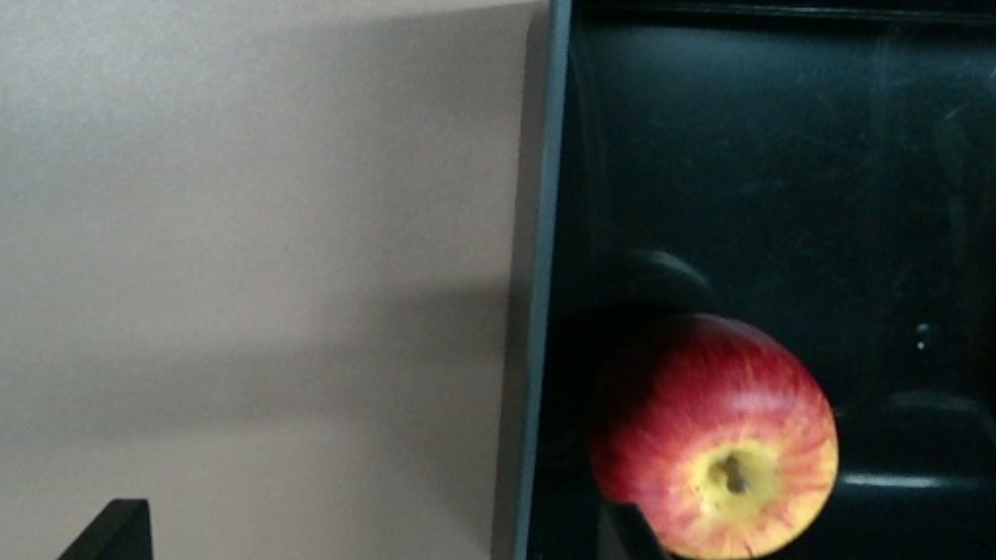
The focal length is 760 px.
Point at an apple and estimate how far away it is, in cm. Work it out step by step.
Position in the image: (716, 443)
Edges: (615, 357), (812, 520)
Span in pixels = √((812 - 615)² + (520 - 357)²) = 256 px
Physical span ≈ 7.3 cm
Distance = focal length · physical span / span in pixels = 760 · 7.3 / 256 = 21.7 cm
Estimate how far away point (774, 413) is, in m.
0.21
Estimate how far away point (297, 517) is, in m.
0.30
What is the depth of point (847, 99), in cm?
25.3
